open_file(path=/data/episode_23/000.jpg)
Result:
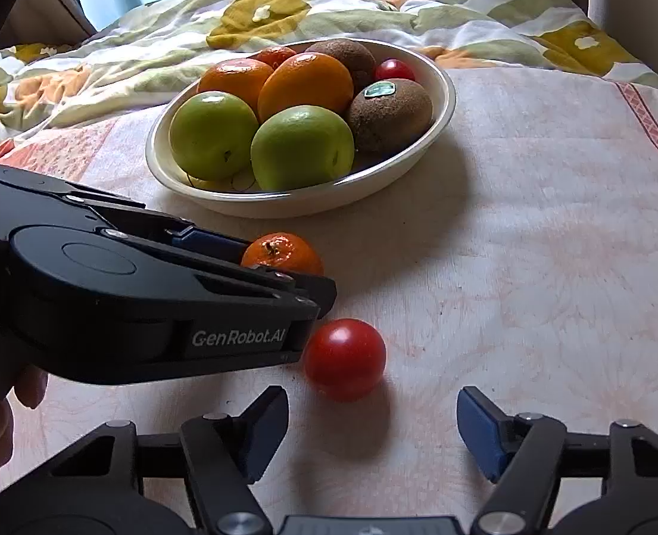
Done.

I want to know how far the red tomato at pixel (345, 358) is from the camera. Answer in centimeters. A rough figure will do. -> Depth: 16 cm.
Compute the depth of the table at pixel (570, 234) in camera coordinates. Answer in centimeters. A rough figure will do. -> It's roughly 21 cm from the lens.
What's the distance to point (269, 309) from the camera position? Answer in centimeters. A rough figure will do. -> Looks like 11 cm.
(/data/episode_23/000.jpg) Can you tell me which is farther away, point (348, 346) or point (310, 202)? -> I think point (310, 202).
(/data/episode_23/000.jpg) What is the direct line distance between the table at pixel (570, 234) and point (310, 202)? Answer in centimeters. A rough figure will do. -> Somewhere around 14 cm.
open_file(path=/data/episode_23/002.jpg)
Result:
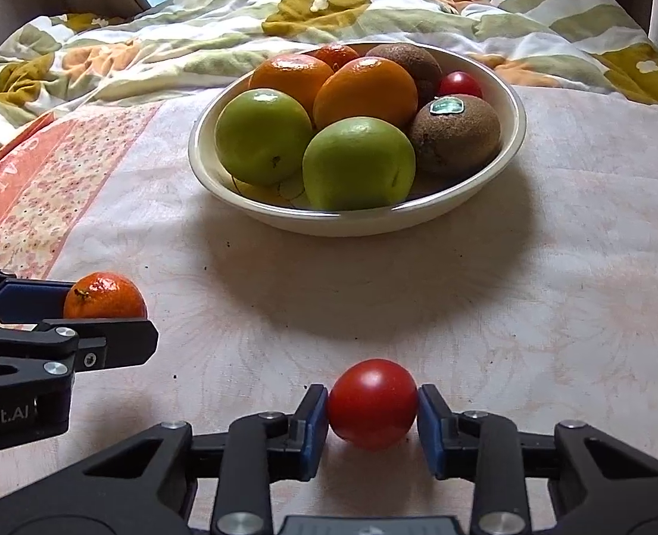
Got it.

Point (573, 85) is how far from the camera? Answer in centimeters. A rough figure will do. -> 59 cm, roughly.
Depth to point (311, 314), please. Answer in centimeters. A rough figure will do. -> Estimated at 20 cm.
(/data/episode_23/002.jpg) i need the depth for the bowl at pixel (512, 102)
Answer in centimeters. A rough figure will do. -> About 24 cm.
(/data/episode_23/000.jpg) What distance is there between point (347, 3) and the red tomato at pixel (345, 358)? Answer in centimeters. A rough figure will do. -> Best guess: 87 cm.
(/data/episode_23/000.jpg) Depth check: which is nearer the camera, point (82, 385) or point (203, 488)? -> That's point (203, 488).
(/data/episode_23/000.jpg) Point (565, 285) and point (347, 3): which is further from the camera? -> Point (347, 3) lies farther out.
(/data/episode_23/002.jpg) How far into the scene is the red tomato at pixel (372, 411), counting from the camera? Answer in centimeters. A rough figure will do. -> Close to 13 cm.
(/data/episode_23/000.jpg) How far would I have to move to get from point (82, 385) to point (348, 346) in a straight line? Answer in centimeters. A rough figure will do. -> ~14 cm
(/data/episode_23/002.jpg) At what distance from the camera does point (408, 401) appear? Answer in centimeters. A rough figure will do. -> It's 13 cm away.
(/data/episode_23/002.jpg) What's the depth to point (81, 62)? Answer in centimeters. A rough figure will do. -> About 94 cm.
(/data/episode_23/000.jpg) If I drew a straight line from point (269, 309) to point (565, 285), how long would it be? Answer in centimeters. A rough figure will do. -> About 15 cm, straight-line.
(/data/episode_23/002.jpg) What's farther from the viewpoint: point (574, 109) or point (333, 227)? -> Point (574, 109) is more distant.
